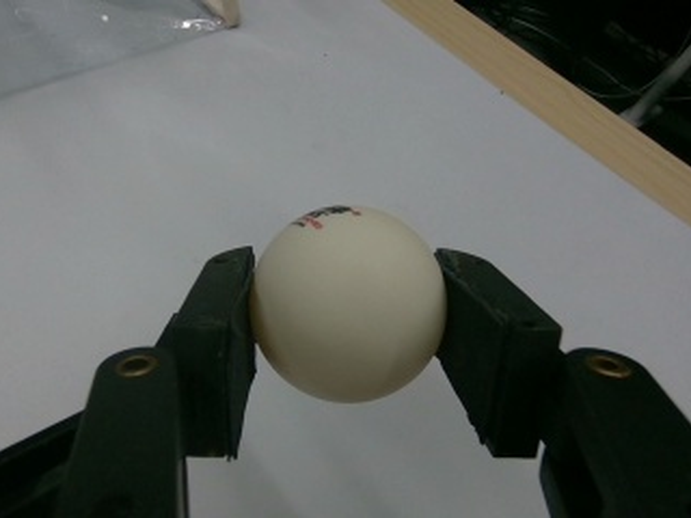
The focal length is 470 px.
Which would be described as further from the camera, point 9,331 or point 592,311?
point 592,311

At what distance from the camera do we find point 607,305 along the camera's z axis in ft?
0.77

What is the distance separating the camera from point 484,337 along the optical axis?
7.6 centimetres

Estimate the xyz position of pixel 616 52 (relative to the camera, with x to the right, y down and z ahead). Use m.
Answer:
(0.874, -0.669, 1.589)

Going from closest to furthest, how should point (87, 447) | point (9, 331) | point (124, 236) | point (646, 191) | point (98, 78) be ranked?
point (87, 447), point (9, 331), point (124, 236), point (98, 78), point (646, 191)

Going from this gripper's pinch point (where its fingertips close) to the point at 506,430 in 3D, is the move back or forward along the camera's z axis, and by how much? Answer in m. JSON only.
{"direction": "back", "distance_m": 0.037}

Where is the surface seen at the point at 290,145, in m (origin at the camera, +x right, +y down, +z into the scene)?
(-0.030, -0.061, 0.250)

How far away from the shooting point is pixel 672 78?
130.6cm

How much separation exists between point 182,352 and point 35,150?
0.20 metres

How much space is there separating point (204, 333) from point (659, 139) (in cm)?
163.8

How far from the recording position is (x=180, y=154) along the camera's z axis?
23.1cm

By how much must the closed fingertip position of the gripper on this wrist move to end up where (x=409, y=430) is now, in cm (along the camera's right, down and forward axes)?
(2.5, 5.9, 6.8)

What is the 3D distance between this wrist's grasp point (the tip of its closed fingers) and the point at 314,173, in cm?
14.0

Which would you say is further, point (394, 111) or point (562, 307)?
point (394, 111)

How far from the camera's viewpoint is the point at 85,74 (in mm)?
249

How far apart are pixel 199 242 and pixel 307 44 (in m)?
0.17

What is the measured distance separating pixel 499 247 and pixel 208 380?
0.653ft

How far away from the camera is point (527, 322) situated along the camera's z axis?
0.235 feet

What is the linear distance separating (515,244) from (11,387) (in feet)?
0.75

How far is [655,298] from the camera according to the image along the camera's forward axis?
0.24m

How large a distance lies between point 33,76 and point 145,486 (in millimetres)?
274

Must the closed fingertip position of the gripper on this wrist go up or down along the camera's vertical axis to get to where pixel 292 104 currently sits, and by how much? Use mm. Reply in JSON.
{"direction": "up", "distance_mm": 95}

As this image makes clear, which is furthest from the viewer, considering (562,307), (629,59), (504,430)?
(629,59)

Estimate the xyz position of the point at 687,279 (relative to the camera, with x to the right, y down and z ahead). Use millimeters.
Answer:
(174, 11, 254)

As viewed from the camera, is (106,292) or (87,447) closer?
(87,447)

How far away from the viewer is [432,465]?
17.5 centimetres

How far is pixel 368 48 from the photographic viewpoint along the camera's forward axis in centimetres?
31.5
